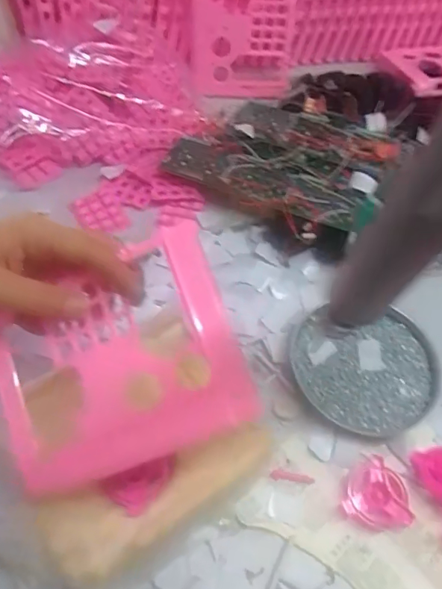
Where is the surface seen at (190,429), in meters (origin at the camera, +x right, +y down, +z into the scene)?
(-0.018, 0.081, 0.287)

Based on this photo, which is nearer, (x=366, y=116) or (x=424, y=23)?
(x=366, y=116)

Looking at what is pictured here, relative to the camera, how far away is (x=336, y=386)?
1.426 feet

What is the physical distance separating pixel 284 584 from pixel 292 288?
0.866ft

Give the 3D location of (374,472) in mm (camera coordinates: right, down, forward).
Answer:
(125, 145, 385)

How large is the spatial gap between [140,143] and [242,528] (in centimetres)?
41.6

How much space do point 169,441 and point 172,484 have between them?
8.6 centimetres

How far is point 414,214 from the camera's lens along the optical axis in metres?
0.18

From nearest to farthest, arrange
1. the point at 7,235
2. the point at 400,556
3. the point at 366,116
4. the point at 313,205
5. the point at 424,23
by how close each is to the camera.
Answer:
1. the point at 7,235
2. the point at 400,556
3. the point at 313,205
4. the point at 366,116
5. the point at 424,23

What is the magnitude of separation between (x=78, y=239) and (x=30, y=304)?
0.05 meters

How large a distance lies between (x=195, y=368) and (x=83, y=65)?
0.42m

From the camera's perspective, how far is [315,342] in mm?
451

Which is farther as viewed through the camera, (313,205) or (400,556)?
(313,205)

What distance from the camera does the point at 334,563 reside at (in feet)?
1.17

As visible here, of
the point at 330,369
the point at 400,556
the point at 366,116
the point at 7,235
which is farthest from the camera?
the point at 366,116

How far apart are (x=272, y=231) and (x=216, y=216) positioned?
63mm

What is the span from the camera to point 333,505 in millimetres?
380

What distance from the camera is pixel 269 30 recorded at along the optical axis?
606 millimetres

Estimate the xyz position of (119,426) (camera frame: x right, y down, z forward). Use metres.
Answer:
(-0.062, 0.081, 0.295)

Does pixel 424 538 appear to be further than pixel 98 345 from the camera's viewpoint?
Yes

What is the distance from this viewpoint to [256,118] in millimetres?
581

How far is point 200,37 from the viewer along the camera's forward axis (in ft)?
2.00

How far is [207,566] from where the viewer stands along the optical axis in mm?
353
